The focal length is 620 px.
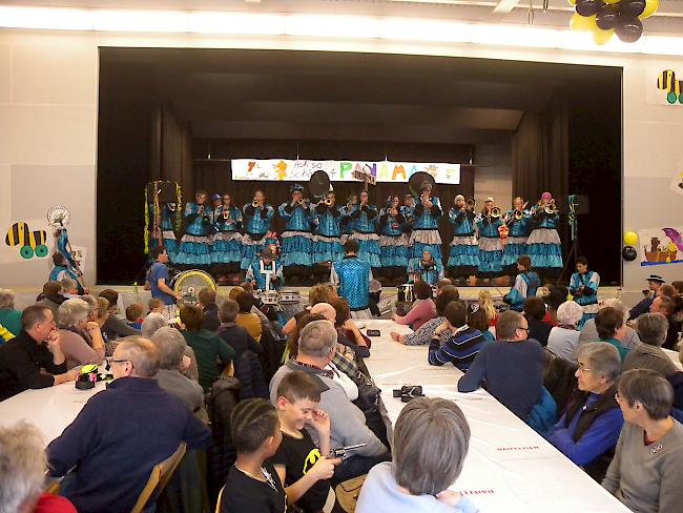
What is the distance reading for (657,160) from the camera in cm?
1222

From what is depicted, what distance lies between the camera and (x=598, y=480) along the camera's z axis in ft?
9.12

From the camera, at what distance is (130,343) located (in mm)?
2578

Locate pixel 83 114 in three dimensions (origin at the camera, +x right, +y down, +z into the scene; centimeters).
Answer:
(-477, -263, 1142)

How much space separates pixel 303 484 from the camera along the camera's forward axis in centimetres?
223

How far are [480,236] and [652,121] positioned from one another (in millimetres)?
4062

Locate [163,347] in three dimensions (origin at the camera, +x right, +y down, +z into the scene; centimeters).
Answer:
(-93, 48, 324)

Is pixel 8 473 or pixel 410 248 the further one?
pixel 410 248

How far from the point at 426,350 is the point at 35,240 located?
30.1ft

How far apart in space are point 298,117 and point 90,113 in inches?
165

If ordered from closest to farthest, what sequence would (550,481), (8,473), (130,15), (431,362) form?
(8,473) < (550,481) < (431,362) < (130,15)

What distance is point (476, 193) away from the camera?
16.4 m

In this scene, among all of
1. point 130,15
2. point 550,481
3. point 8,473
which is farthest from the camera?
point 130,15

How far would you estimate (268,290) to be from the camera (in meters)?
9.36

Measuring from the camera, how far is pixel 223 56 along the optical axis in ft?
37.8

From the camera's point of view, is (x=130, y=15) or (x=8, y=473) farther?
(x=130, y=15)

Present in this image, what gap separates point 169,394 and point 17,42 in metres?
11.1

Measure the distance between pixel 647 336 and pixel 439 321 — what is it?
1.65 metres

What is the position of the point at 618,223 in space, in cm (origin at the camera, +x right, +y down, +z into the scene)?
(541, -65, 1207)

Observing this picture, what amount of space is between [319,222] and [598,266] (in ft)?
17.9

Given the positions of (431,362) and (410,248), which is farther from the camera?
(410,248)

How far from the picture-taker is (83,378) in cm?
363

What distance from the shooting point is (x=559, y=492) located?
2.16 m
